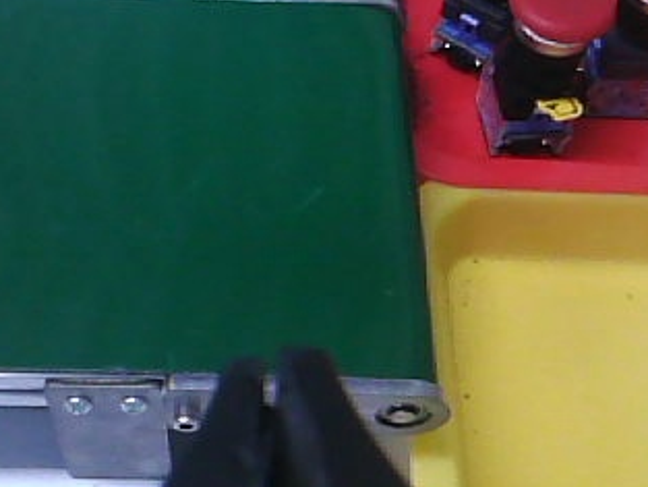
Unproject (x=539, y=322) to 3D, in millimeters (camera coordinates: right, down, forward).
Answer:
(79, 28, 385)

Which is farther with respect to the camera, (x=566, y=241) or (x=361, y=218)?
(x=566, y=241)

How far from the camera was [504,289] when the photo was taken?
0.39 m

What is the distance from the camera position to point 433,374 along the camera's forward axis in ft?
0.97

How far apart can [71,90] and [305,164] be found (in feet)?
0.28

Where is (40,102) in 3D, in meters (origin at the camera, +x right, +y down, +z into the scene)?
(-0.095, -0.047, 0.333)

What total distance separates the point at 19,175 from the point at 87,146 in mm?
24

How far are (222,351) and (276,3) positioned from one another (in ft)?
0.46

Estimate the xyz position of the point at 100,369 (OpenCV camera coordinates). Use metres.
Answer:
(-0.062, 0.035, 0.285)

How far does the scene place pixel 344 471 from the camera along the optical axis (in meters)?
0.09

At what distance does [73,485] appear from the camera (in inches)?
13.30

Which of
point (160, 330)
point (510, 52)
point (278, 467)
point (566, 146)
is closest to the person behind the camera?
point (278, 467)

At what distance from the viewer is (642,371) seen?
0.38 m

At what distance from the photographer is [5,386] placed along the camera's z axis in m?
0.28

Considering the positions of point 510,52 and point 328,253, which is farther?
point 510,52

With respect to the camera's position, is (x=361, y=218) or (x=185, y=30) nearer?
(x=361, y=218)

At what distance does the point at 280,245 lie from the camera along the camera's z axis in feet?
1.03

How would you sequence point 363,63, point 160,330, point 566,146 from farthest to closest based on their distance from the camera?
point 566,146 → point 363,63 → point 160,330

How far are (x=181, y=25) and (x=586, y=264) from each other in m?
0.18

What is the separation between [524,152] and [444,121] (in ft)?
0.12

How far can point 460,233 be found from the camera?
1.264 ft

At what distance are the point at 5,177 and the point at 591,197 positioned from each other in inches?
8.20

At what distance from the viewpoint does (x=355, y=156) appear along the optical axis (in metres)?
0.33
